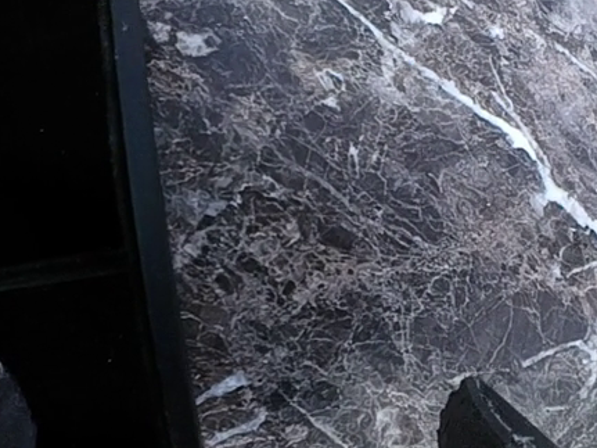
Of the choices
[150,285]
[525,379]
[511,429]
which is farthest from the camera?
[525,379]

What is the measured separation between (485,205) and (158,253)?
15.2cm

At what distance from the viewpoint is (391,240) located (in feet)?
0.595

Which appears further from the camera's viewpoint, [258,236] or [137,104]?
[258,236]

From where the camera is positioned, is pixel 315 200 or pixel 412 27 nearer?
pixel 315 200

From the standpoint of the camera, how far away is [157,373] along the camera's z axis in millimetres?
84

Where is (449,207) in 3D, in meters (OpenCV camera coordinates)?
(0.062, -0.007, 0.190)

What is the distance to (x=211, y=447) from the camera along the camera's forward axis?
15.6 centimetres

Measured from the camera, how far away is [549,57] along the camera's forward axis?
0.217 meters

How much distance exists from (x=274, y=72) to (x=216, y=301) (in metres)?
0.089

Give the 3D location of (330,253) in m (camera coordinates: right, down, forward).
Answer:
(0.012, 0.011, 0.175)

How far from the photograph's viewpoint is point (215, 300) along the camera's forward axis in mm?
163

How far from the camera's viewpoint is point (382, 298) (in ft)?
0.584

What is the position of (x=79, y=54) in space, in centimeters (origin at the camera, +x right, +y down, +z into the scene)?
(-5.3, -4.3, 10.4)

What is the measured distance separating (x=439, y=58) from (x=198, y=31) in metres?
0.104

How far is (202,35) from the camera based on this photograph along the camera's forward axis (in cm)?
17.2

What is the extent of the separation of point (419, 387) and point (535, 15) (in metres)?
0.196

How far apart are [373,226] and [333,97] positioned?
0.171 feet

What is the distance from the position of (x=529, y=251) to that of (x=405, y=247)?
6.5cm

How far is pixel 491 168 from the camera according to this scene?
19.8 cm

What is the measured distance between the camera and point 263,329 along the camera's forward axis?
0.544 ft

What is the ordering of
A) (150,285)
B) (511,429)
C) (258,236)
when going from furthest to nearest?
(258,236)
(150,285)
(511,429)

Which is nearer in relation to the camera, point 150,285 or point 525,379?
point 150,285
